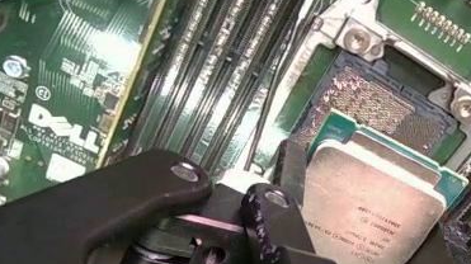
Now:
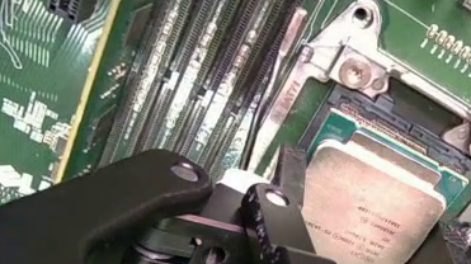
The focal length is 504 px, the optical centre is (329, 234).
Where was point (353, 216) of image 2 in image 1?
moved
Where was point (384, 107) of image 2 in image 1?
[380, 70]
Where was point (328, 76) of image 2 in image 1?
[334, 43]
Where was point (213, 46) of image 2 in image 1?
[241, 16]
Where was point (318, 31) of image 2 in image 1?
[327, 4]
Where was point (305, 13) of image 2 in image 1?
out of view
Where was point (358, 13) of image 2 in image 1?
out of view
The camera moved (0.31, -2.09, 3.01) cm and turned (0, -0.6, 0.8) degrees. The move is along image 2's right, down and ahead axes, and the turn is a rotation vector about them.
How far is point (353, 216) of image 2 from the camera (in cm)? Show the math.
Same point in image 1: it moved, so can't triangulate
Depth ≈ 14.8 cm
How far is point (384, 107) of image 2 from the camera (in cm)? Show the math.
Same point in image 1: (380, 70)
Lens distortion: small
Without the rotation = (380, 70) rotated by (0, 0.6, -0.8) degrees = (383, 69)
Shift in y = 69 - 107 = -38 px
Pixels from centre = 69 - 234 = -165 px
Depth = (focal length · move down - pixels from centre · move ahead) / shift = (504 · (-2.09) - (-165) · 3.01) / (-38) = (-1053.36 - (-496.65)) / (-38) = -556.71 / (-38) = 14.7 cm
